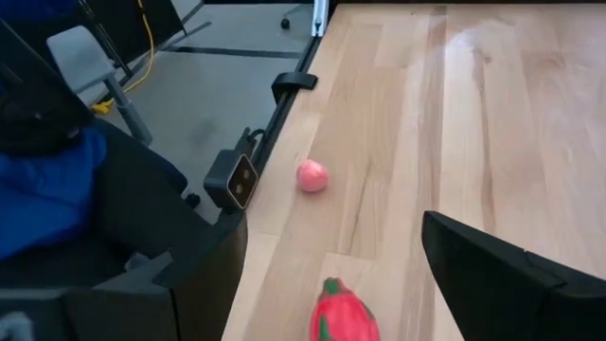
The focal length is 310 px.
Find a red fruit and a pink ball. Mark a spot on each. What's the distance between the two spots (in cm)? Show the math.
Red fruit: at (343, 317), depth ≈ 20.0 cm
Pink ball: at (311, 175), depth ≈ 30.1 cm
Gap across the image ≈ 9.4 cm
Depth gap = 30.1 − 20.0 = 10.1 cm
Straight-line distance = √(gap across the image² + depth gap²) = √(9.4² + 10.1²) = 13.8 cm
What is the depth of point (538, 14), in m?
0.448
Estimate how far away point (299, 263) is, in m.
0.273
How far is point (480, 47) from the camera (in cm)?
42.0
